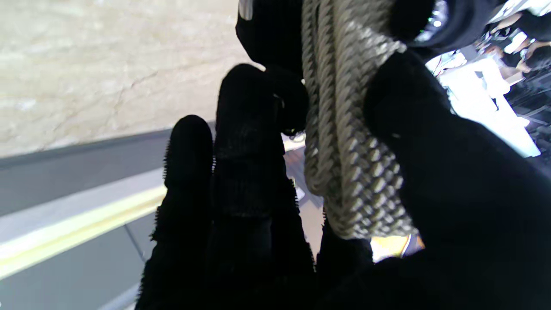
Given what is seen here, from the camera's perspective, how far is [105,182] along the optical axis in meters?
0.370

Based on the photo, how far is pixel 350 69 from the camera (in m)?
0.082

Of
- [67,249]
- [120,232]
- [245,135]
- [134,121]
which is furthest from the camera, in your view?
[134,121]

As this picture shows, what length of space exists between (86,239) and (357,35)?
400mm

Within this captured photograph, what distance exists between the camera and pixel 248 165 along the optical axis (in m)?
0.079

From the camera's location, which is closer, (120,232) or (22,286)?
(22,286)

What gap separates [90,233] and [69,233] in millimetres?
23

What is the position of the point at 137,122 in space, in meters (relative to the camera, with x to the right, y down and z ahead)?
(-0.240, -0.058, 0.409)

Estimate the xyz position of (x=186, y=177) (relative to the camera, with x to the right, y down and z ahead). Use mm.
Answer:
(-38, 10, 99)

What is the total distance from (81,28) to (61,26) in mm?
15

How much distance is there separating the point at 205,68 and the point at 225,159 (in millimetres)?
340

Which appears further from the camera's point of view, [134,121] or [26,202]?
[134,121]

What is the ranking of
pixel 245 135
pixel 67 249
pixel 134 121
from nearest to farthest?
pixel 245 135
pixel 67 249
pixel 134 121

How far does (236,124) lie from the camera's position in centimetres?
7.5

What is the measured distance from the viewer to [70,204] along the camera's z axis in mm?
328

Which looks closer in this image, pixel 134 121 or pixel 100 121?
pixel 100 121

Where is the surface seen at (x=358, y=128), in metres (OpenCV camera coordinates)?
(0.029, -0.009, 0.083)

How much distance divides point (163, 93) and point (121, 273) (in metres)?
0.267

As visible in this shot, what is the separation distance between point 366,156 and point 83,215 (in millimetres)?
400

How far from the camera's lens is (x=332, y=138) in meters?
0.089

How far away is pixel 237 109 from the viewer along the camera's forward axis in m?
0.076

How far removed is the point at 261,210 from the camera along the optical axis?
7.9 cm

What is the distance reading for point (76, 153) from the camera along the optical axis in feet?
1.214
